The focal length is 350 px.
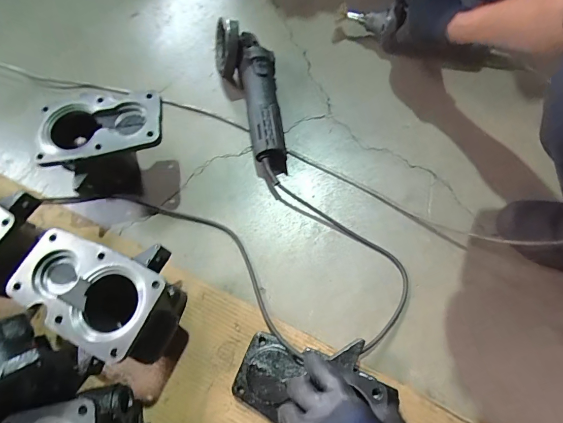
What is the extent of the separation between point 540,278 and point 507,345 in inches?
4.55

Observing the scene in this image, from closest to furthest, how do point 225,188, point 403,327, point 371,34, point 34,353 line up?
1. point 34,353
2. point 403,327
3. point 225,188
4. point 371,34

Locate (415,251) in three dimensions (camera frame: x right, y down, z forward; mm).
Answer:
(215, 65, 561)

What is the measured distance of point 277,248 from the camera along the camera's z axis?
574 mm

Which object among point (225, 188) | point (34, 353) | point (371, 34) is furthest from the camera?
point (371, 34)

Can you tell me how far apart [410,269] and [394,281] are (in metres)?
0.032

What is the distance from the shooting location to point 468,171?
0.593 metres

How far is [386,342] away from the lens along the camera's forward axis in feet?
1.666

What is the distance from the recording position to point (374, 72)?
0.688 meters

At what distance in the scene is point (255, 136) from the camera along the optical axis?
632 mm

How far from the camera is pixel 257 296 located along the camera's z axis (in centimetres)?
54.3

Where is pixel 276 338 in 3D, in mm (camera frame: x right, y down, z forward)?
(-7, 183, 505)

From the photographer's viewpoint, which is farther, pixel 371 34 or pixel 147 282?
pixel 371 34

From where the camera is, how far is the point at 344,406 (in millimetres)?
314

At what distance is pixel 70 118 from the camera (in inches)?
21.87

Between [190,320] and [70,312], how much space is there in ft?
0.557

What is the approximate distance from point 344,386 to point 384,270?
0.845 feet

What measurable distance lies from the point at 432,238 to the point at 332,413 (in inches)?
13.76

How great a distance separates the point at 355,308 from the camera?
540 mm

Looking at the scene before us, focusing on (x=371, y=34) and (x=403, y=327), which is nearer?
(x=403, y=327)

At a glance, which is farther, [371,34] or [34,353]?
[371,34]

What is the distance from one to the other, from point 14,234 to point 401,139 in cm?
63.1

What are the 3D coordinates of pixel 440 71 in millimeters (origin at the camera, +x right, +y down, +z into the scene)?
(310, -272, 682)
